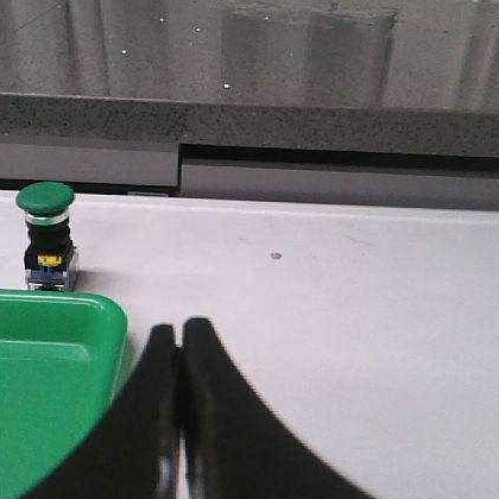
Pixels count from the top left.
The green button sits 28.6 cm from the gripper's fingertips.
